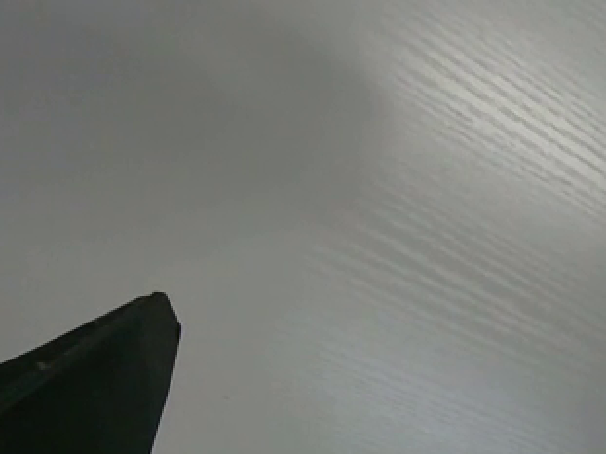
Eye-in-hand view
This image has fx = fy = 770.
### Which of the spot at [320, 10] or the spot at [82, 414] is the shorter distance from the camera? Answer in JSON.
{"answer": "spot at [82, 414]"}

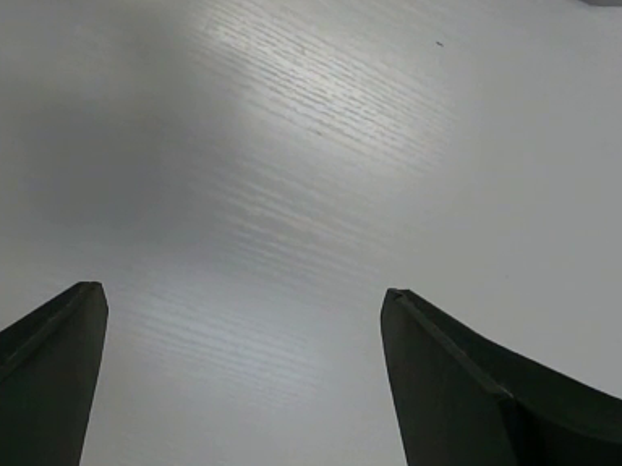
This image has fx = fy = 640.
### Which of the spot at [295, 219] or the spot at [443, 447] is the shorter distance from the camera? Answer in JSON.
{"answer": "spot at [443, 447]"}

